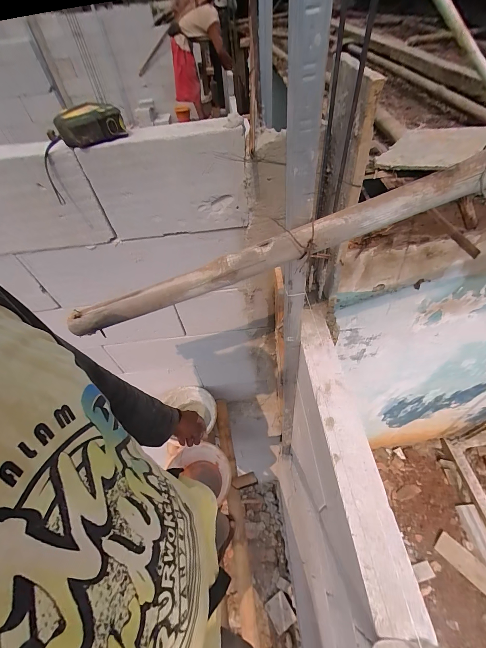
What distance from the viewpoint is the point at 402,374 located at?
1695 mm

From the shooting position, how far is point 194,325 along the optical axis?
974mm

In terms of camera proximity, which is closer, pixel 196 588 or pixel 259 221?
pixel 196 588

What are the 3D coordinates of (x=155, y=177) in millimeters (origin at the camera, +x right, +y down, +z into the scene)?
(-176, -295, 567)

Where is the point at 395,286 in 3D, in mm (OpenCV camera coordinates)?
(556, -136, 1025)

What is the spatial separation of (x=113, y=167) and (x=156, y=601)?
654 mm

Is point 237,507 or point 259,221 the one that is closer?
point 259,221

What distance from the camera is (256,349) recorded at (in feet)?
3.575

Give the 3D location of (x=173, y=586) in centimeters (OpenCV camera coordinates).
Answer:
(-6.0, 22.5, 24.1)

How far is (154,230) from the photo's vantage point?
66.1 centimetres

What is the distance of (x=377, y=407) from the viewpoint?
7.027 feet

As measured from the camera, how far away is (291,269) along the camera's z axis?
496 mm

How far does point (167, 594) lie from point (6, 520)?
0.163 m

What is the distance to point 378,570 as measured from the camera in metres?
0.412

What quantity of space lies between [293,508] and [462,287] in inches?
61.30

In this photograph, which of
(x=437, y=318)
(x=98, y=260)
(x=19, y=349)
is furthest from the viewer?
(x=437, y=318)

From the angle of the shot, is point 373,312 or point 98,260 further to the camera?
point 373,312

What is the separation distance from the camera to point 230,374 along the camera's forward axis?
1.238m

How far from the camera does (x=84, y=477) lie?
19.4cm

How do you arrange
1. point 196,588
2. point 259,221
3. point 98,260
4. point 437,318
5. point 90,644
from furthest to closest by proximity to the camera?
1. point 437,318
2. point 98,260
3. point 259,221
4. point 196,588
5. point 90,644

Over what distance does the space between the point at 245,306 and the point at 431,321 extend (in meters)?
0.896

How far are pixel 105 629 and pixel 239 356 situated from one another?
97.3cm

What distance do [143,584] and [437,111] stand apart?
2.239m
